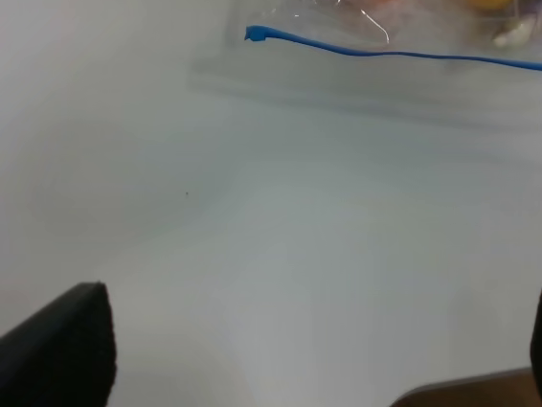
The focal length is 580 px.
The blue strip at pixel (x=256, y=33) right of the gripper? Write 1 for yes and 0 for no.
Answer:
0
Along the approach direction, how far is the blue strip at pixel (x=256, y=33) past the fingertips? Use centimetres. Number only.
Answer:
43.9
